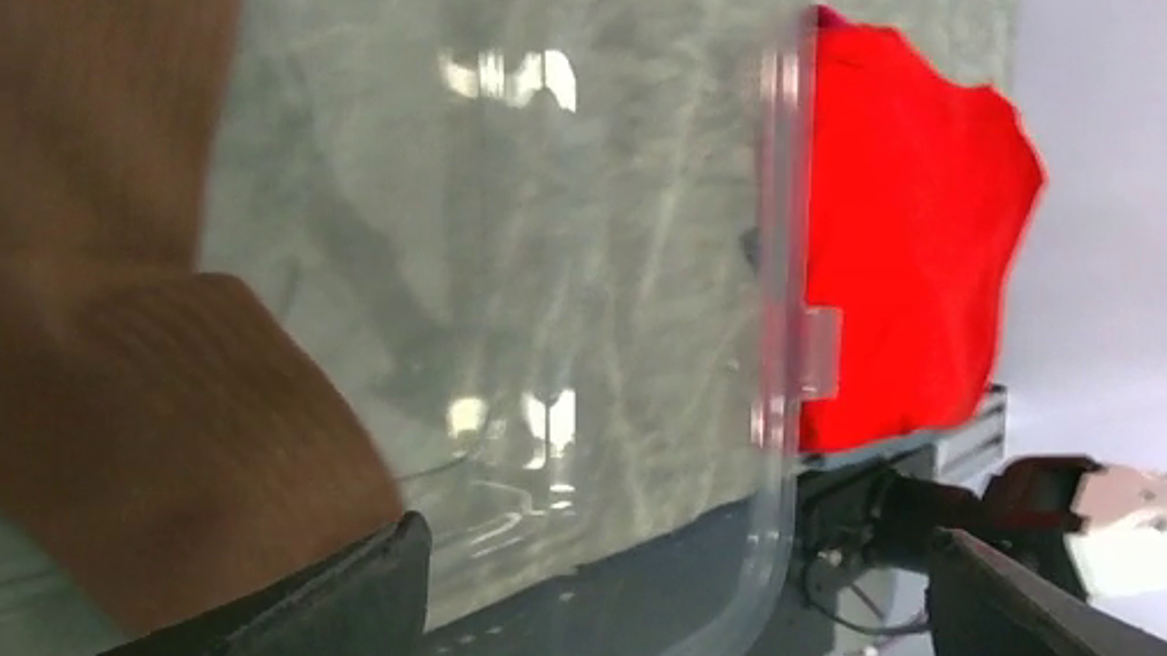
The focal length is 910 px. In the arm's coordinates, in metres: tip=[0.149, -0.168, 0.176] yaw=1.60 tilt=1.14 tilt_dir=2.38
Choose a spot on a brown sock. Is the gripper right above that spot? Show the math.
Brown sock: at (174, 451)
Where the gripper would land: (191, 438)
Offset right in the picture ≈ -0.004 m
Offset up in the picture ≈ -0.003 m
Picture right, in the arm's axes = (cos(yaw), sin(yaw)) = (cos(1.60), sin(1.60)) = (-0.029, 1.000)
Picture up, in the arm's axes = (-sin(yaw), cos(yaw)) = (-1.000, -0.029)
Move = offset right × picture right + offset up × picture up = -0.004 × (-0.029, 1.000) + (-0.003) × (-1.000, -0.029) = (0.003, -0.004) m
New position = tip + move = (0.149, -0.168) + (0.003, -0.004) = (0.152, -0.172) m
Length of the move = √(0.003² + (-0.004)²) = 0.005 m
Lined up (within 0.02 m)? 0.005 < 0.02, so yes
